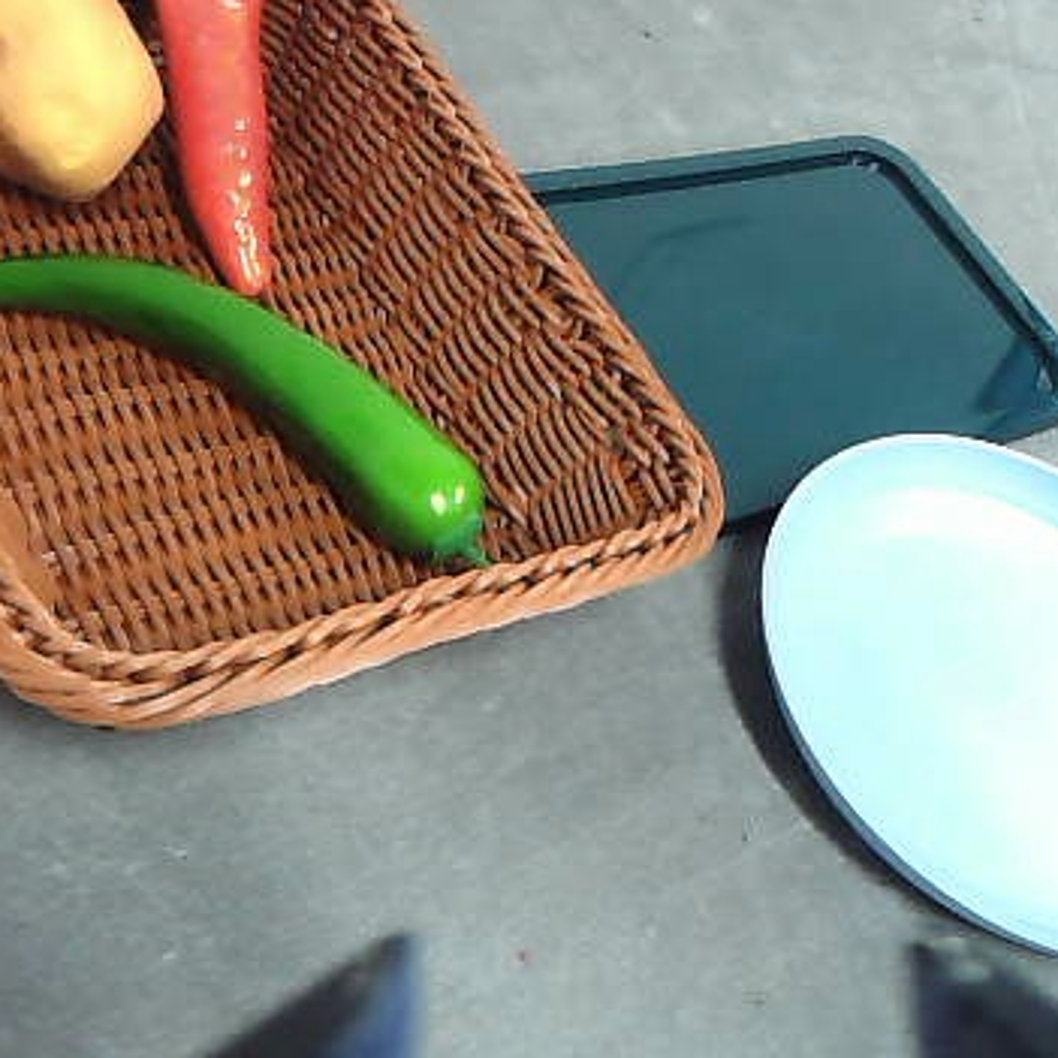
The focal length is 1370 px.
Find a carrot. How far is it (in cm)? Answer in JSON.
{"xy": [215, 110], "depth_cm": 40.5}
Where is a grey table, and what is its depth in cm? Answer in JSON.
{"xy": [586, 878], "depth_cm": 36.9}
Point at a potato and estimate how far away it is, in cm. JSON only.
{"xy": [13, 70], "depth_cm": 36.5}
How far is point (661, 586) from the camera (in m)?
0.43
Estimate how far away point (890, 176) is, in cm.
60.1
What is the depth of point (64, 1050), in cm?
30.0
